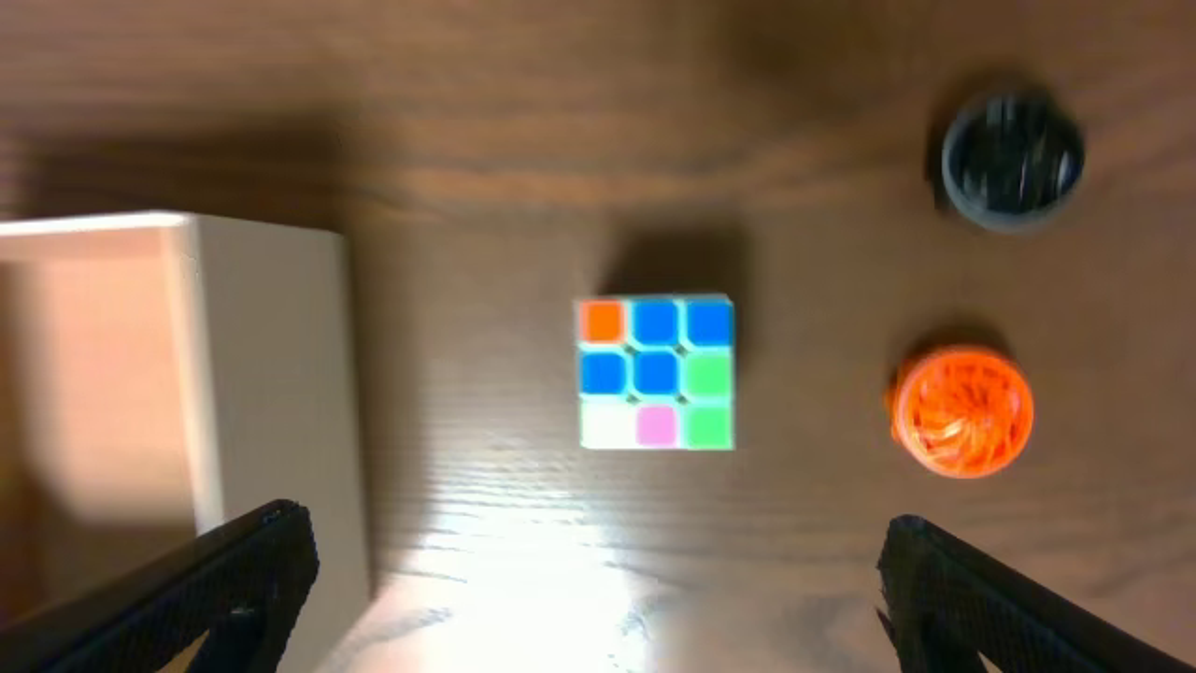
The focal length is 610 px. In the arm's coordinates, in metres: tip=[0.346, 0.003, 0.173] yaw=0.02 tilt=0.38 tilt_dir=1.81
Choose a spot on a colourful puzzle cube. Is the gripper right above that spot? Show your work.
Colourful puzzle cube: at (656, 371)
Where the gripper would land: (625, 408)
Gap right in the picture ≈ 0.011 m
Gap up in the picture ≈ 0.014 m
Picture right, in the arm's axes = (cos(yaw), sin(yaw)) = (cos(0.02), sin(0.02)) = (1.000, 0.020)
Picture up, in the arm's axes = (-sin(yaw), cos(yaw)) = (-0.020, 1.000)
Move = gap right * picture right + gap up * picture up = 0.011 * (1.000, 0.020) + 0.014 * (-0.020, 1.000) = (0.011, 0.014) m
New position = tip + move = (0.346, 0.003) + (0.011, 0.014) = (0.357, 0.017) m
Distance to move = sqrt(0.011^2 + 0.014^2) = 0.018 m
Lined up (within 0.02 m)? 0.018 < 0.02, so yes
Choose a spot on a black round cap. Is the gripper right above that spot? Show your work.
Black round cap: at (1011, 156)
Where the gripper would land: (625, 408)
Gap right in the picture ≈ 0.150 m
Gap up in the picture ≈ 0.097 m
Picture right, in the arm's axes = (cos(yaw), sin(yaw)) = (cos(0.02), sin(0.02)) = (1.000, 0.020)
Picture up, in the arm's axes = (-sin(yaw), cos(yaw)) = (-0.020, 1.000)
Move = gap right * picture right + gap up * picture up = 0.150 * (1.000, 0.020) + 0.097 * (-0.020, 1.000) = (0.148, 0.100) m
New position = tip + move = (0.346, 0.003) + (0.148, 0.100) = (0.494, 0.103) m
Distance to move = sqrt(0.148^2 + 0.100^2) = 0.179 m
Lined up (within 0.02 m)? 0.179 >= 0.02, so no
